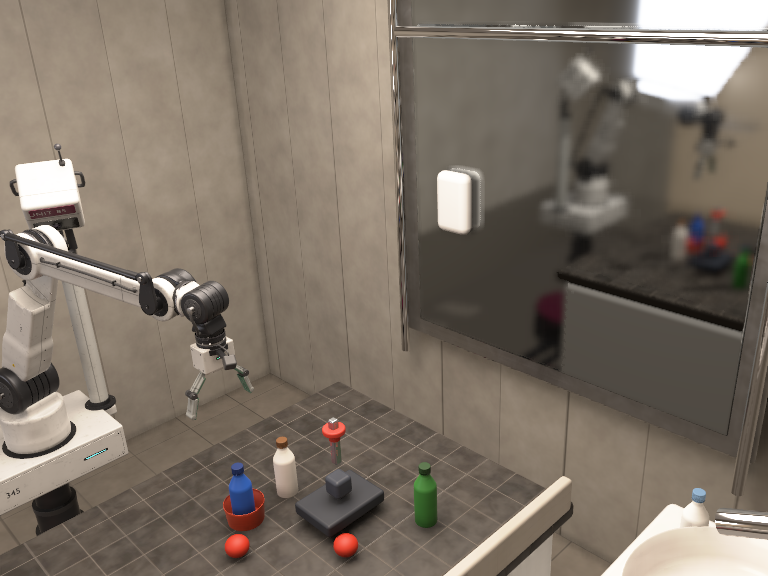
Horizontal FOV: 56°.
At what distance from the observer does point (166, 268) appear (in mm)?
3454

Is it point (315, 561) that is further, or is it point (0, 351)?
point (0, 351)

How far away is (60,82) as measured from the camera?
290.6 centimetres

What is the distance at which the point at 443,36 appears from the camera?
2.305 m

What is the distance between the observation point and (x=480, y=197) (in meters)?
2.491

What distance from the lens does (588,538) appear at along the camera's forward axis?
8.889 feet

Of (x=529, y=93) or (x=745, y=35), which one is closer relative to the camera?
(x=745, y=35)

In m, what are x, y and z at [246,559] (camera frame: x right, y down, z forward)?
(-0.310, 0.613, 1.632)

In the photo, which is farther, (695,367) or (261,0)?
(261,0)

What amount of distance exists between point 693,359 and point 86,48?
2560 millimetres

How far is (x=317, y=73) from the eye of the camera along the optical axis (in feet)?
9.854

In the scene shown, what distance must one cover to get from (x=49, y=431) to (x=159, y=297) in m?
0.731

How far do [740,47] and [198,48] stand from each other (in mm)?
2346

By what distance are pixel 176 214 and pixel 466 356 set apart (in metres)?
1.545

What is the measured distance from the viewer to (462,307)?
272.0 centimetres

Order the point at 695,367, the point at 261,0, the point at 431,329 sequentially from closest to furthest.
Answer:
the point at 695,367 → the point at 431,329 → the point at 261,0

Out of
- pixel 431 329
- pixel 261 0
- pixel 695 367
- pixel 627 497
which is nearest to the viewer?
pixel 695 367

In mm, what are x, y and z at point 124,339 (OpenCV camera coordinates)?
(-1217, 242, 3394)

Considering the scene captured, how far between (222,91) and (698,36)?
228.9 cm

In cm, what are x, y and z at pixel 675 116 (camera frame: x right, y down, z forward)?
(77.3, -45.5, 191.9)

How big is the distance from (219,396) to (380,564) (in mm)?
2435

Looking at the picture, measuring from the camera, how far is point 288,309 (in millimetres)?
3739

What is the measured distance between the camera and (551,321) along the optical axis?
7.986 feet
